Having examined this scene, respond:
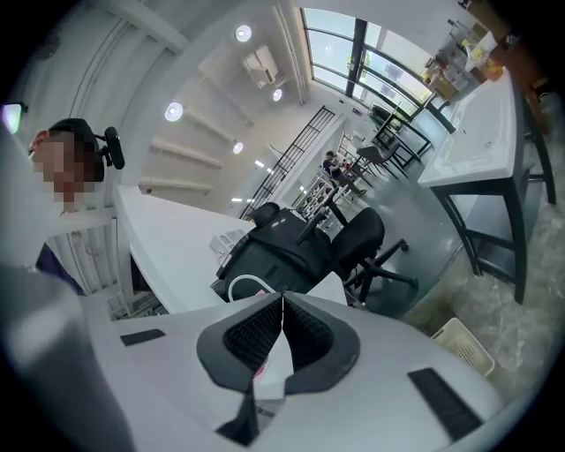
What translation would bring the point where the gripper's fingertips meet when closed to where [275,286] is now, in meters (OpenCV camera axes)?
(-0.049, 0.374, 0.810)

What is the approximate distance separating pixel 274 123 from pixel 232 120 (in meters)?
1.915

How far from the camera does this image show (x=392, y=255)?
35.61 inches

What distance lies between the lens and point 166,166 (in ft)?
12.661

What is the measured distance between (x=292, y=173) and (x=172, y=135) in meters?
5.107

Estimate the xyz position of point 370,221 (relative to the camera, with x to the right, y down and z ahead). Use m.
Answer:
(0.522, -0.037, 0.723)

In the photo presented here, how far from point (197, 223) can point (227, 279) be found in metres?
1.961

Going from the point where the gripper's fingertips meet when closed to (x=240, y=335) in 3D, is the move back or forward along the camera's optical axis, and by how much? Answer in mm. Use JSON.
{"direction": "back", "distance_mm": 44}

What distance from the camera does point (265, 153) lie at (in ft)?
19.139

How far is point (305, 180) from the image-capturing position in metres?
6.047

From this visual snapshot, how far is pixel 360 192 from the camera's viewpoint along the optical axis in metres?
3.144

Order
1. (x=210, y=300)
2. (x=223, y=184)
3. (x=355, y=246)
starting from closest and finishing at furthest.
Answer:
(x=355, y=246) < (x=210, y=300) < (x=223, y=184)

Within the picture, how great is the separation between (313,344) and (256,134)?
7.222m

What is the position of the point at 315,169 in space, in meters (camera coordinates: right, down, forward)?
(1.480, -2.701, 5.811)

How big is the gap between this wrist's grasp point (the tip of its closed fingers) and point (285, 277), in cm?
86.0

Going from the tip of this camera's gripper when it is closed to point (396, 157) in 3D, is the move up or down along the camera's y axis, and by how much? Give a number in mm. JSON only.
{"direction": "up", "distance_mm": 1194}

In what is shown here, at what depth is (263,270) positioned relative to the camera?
3.060 ft

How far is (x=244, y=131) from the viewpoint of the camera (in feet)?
18.034

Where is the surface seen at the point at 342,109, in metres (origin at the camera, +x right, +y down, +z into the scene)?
(2.514, -5.022, 4.282)

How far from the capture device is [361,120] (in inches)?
163.17

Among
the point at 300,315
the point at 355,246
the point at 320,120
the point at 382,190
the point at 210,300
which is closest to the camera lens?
the point at 300,315

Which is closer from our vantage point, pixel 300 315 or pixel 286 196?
pixel 300 315

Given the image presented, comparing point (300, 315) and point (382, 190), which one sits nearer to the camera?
point (300, 315)

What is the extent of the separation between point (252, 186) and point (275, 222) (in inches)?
229.14

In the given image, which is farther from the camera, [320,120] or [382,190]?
[320,120]

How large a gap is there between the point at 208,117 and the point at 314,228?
19.758 feet

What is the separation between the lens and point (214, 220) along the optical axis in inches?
117.92
